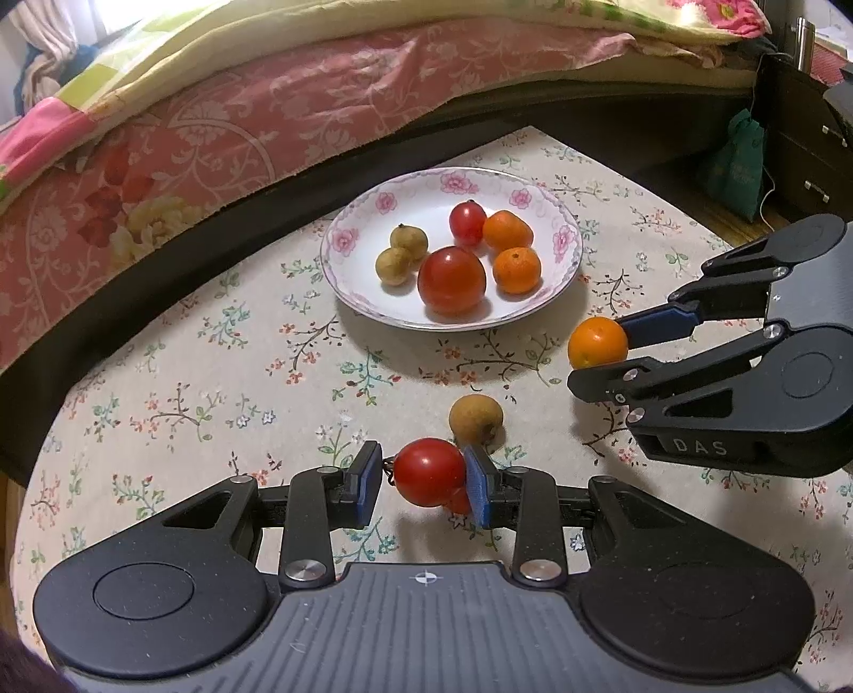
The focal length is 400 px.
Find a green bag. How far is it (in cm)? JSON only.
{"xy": [738, 165], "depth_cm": 70.5}
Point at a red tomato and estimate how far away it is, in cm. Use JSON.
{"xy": [429, 471], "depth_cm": 14.5}
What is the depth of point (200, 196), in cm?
27.4
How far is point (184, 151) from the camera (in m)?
0.251
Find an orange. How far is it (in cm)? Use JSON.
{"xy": [596, 344], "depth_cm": 18.2}
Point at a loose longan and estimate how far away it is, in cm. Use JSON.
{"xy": [476, 420], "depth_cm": 19.9}
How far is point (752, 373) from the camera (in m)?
0.090
